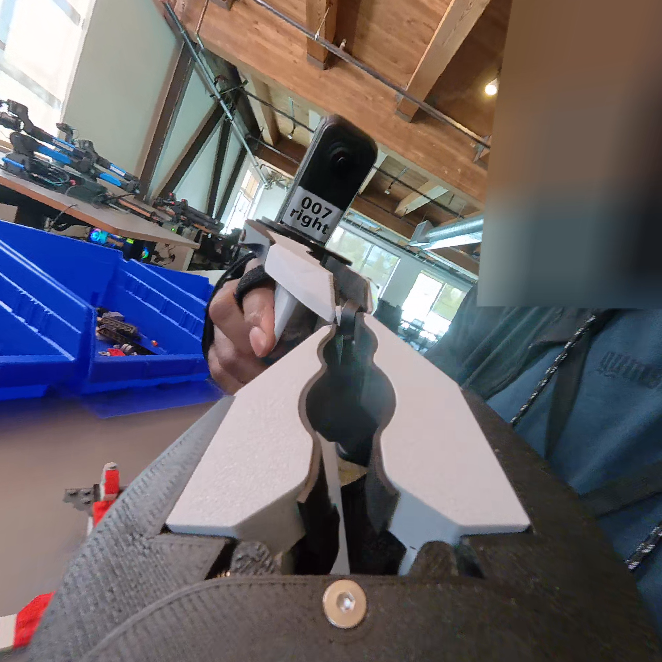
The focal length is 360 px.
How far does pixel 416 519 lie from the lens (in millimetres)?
63

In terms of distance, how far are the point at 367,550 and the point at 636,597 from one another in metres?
0.34

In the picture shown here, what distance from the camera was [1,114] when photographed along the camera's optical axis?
1876 mm

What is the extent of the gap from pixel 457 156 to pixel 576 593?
17.964 feet

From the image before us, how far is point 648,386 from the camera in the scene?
20.7cm

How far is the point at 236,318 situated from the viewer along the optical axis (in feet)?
0.80

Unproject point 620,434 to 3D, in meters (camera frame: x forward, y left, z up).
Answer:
(0.206, -0.176, -0.064)

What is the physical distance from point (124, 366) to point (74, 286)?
0.29m

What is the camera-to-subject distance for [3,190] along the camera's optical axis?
1794 mm

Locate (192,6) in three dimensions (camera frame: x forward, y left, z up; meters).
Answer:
(4.521, 1.554, 3.641)

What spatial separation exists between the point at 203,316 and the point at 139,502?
1.746ft

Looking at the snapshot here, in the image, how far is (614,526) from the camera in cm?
18.6

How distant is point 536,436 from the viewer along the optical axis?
0.811 ft

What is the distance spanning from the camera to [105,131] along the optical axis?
4.32m

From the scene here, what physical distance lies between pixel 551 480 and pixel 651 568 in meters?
0.18

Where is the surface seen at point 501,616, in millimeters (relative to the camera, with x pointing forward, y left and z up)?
(45, -23, -39)

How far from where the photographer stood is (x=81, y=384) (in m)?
0.38

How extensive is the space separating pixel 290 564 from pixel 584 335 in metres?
0.28
